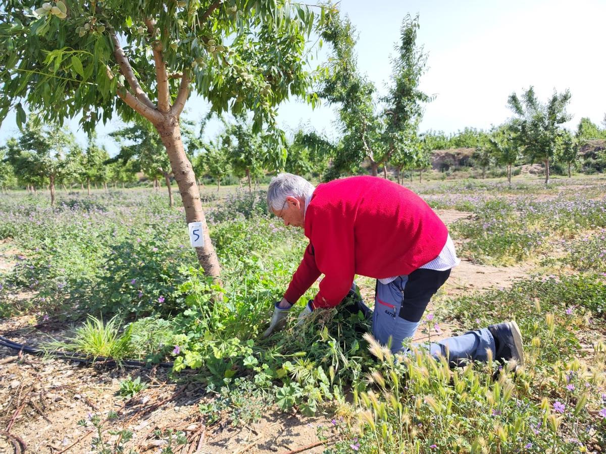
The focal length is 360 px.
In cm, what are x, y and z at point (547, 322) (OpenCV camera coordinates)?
(154, 60, 225)

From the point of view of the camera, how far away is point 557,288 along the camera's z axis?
11.7ft

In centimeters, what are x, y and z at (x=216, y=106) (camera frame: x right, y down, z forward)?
(-88, -123, 363)

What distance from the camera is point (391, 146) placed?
1169cm

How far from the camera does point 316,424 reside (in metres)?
2.16

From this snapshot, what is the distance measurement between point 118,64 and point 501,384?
3.52 metres

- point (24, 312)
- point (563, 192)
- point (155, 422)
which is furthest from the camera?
point (563, 192)

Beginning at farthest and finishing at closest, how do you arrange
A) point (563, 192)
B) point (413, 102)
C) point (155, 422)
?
point (563, 192), point (413, 102), point (155, 422)

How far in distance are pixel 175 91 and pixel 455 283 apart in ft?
13.3

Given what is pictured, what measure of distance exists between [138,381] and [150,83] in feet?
9.40

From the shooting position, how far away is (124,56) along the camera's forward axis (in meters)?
3.03

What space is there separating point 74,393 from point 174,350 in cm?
78

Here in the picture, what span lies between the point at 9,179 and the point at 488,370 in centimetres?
5003

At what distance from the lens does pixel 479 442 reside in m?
1.51

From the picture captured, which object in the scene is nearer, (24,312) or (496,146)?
(24,312)

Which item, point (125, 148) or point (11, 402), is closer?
point (11, 402)

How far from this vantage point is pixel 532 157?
24.4m

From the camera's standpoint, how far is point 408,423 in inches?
70.7

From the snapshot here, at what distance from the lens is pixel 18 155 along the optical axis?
1744cm

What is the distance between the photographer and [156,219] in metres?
9.59

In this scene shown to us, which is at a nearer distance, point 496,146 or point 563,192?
point 563,192

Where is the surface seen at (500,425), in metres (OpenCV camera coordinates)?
(0.91, 0.91, 1.64)

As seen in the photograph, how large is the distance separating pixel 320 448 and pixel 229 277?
2103mm
